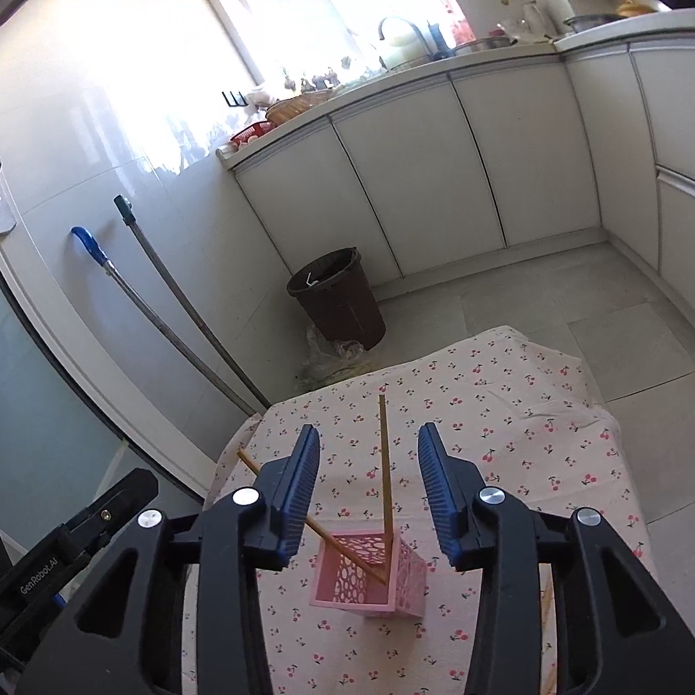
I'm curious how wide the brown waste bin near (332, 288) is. 21.4 cm
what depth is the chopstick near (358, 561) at 26.0 cm
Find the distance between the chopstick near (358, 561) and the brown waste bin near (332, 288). 78.1 cm
